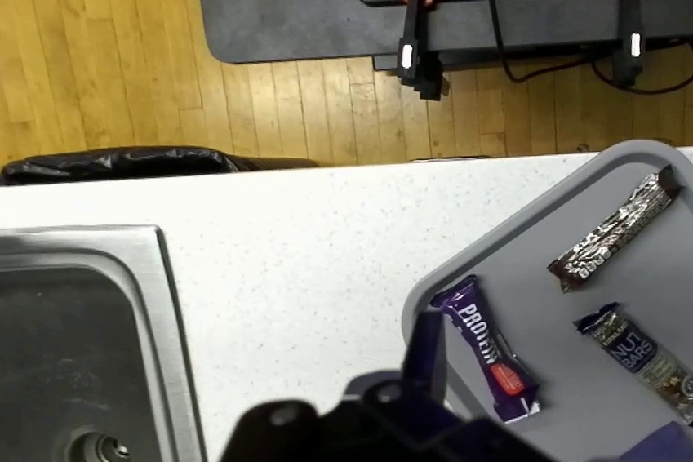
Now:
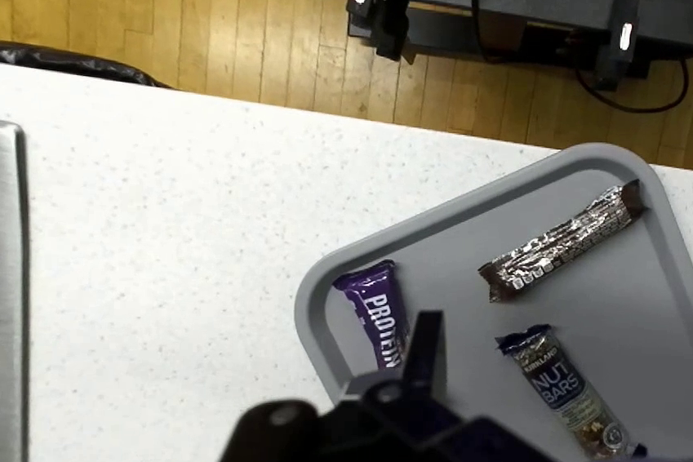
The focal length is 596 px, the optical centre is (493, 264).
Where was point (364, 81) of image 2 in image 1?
[396, 108]
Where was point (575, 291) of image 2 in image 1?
[634, 270]
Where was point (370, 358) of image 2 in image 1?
[473, 359]
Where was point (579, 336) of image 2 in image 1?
[645, 307]
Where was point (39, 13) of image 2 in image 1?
[104, 111]
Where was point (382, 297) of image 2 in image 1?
[472, 306]
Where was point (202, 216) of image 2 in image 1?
[312, 269]
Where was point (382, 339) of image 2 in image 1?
[479, 341]
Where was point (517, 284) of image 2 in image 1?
[583, 273]
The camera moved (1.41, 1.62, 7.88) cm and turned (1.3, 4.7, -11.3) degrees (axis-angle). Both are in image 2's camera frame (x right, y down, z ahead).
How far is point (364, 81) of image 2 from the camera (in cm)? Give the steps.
Match in image 1: (396, 108)
Lens distortion: small
With the camera's turn undone = (396, 108) rotated by (-1.3, -4.7, 11.3) degrees = (378, 99)
Shift in y = 99 - 81 = 18 px
Pixels from centre = 99 - 264 = -165 px
Depth = (focal length × move down - pixels from centre × move ahead) / shift = (596 × 1.62 - (-165) × 7.88) / 18 = (965.52 - (-1300.2)) / 18 = 2265.72 / 18 = 125.9 cm
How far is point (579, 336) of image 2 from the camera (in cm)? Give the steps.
Match in image 1: (645, 307)
Lens distortion: small
With the camera's turn undone = (645, 307) rotated by (-1.3, -4.7, 11.3) degrees = (582, 344)
Shift in y = 344 - 336 = 8 px, too small to triangulate
Depth ≈ 48.6 cm
